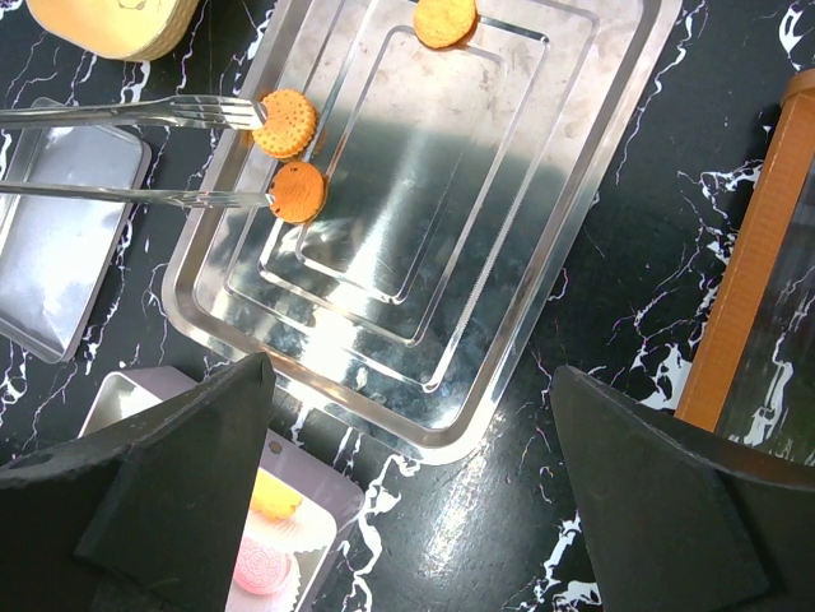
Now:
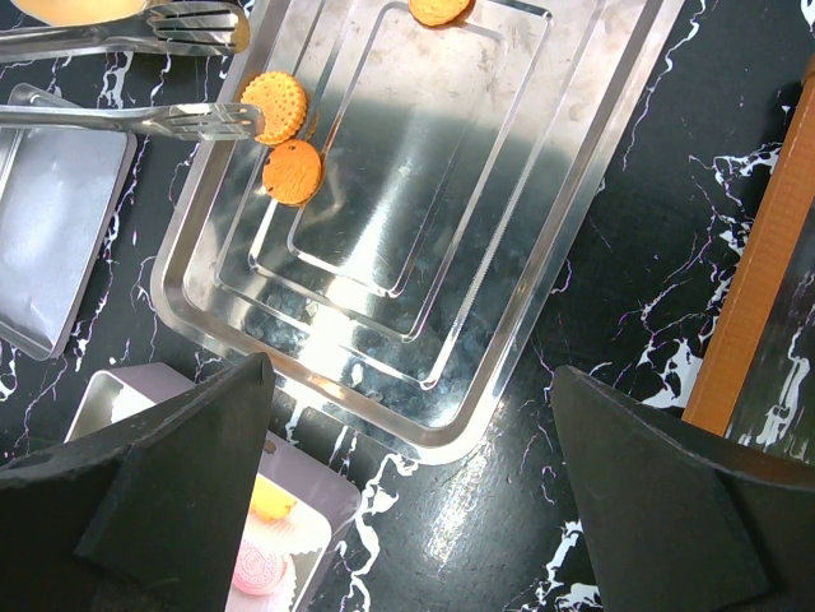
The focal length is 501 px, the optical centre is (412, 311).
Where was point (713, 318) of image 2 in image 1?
[702, 324]
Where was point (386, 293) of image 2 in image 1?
[390, 300]
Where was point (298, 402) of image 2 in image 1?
[304, 404]
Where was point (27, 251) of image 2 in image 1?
[41, 259]
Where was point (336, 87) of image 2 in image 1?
[345, 104]
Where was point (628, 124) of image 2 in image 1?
[620, 141]
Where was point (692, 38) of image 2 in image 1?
[679, 63]
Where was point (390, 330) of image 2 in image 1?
[394, 335]
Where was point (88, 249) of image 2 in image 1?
[101, 257]
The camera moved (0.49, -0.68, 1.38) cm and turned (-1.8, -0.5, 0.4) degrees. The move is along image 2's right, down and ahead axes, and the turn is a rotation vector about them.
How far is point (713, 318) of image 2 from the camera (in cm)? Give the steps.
In image 1: (702, 324)
Lens distortion: small
Without the rotation = (702, 324) rotated by (1.8, 0.5, -0.4) degrees = (708, 306)
Parallax in y = 306 − 318 = -12 px
Pixels from centre = 306 − 311 = -5 px
Depth = (focal length × move down − pixels from centre × move ahead) ÷ parallax = (501 × (-0.68) − (-5) × 1.38) ÷ (-12) = (-340.68 − (-6.9)) ÷ (-12) = -333.78 ÷ (-12) = 27.8 cm
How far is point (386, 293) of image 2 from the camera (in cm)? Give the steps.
In image 1: (390, 300)
Lens distortion: small
Without the rotation = (390, 300) rotated by (1.8, 0.5, -0.4) degrees = (394, 284)
Parallax in y = 284 − 293 = -9 px, too small to triangulate
Depth by eye ≈ 32.6 cm
